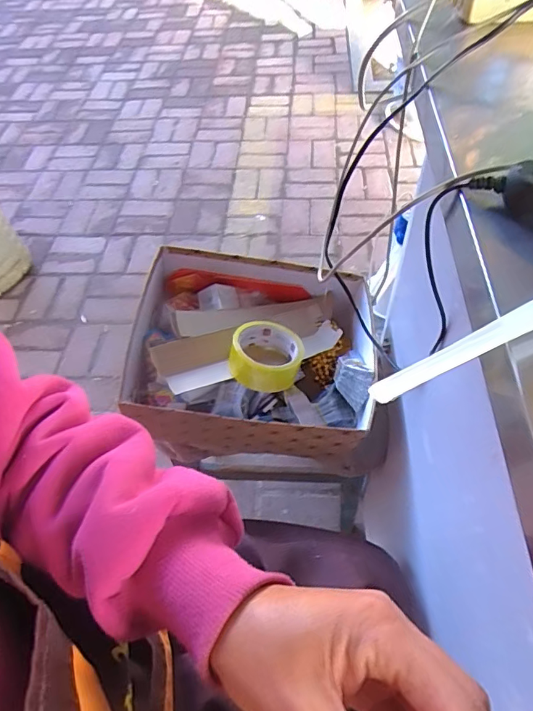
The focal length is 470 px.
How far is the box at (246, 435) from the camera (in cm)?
64.1
